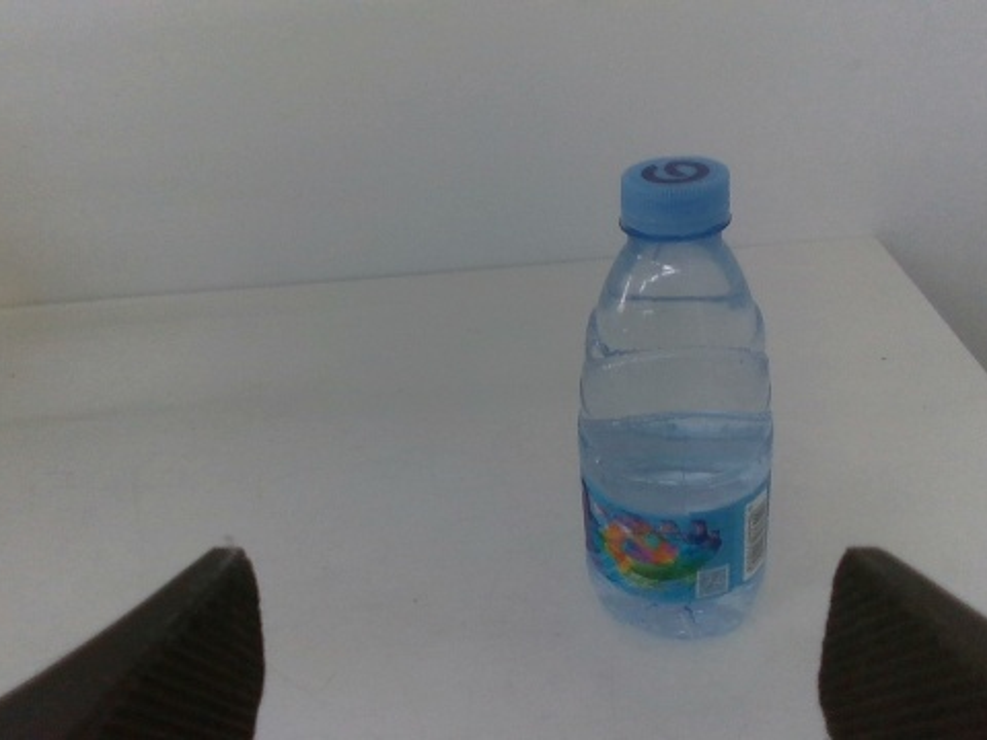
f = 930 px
Still short of the bottle at pixel <673, 373> after the jaws advance 8 centimeters straight ahead? yes
distance gripper fingertips→the blue cap, in cm? 16.1 centimeters
Find the left/right offset of the bottle at pixel <673, 373> relative to the tips of the gripper. Give it in cm. 4.7 centimeters to the right
